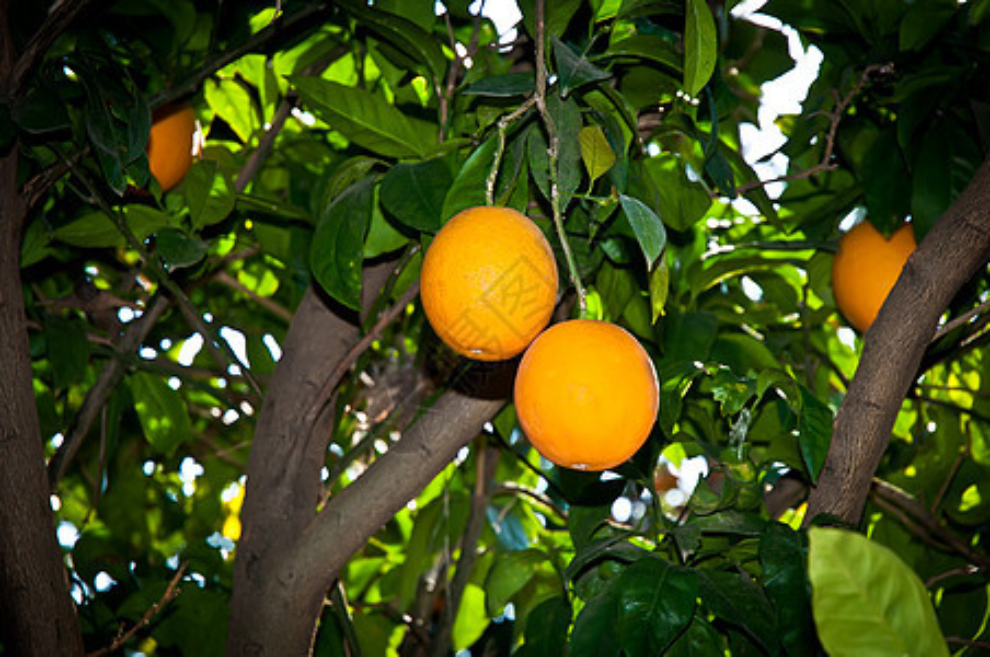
**Question:** Measure the width of the orange at (x=489, y=283) from the image. A rough figure will do. Tell me briefly.
**Answer:** The real-world width of the orange at (x=489, y=283) is close to 8 centimeters.

**Question:** Would the twig at (x=104, y=388) make it through a 2.7 centimeters-wide passage? (yes/no)
**Answer:** Yes

**Question:** What is the Euclidean distance between the sunlit leaf at (x=342, y=244) and the orange at (x=489, y=283)? A rough figure will do. Tell me briefly.
**Answer:** The distance separating the sunlit leaf at (x=342, y=244) and the orange at (x=489, y=283) is roughly 15 centimeters.

